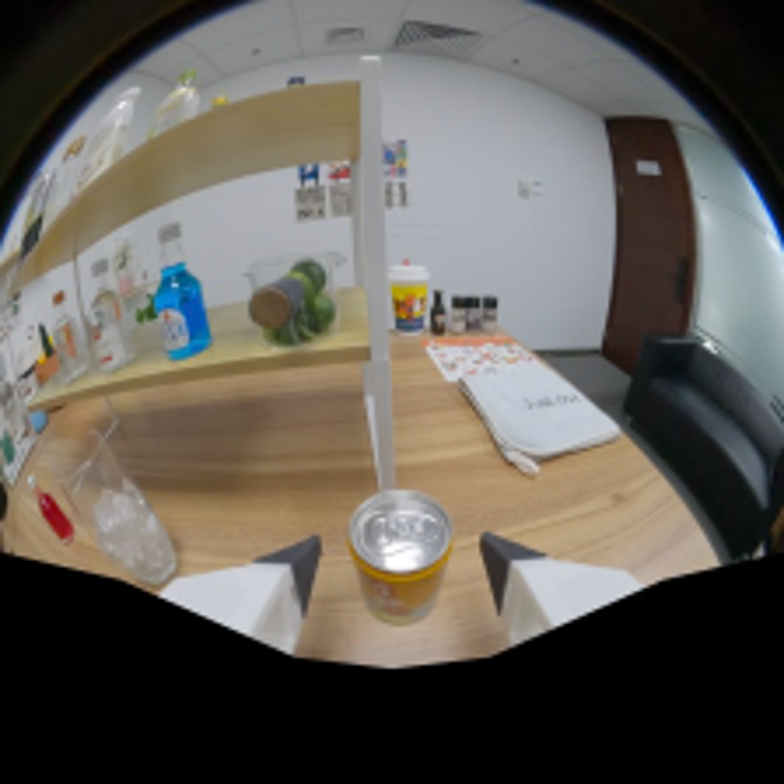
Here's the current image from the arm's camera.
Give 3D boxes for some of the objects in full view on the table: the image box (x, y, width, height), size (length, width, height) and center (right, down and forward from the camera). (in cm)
- yellow beverage can: [350, 490, 102, 136], [5.3, 5.0, 9.6], [0.5, 11.2, 16.4] cm

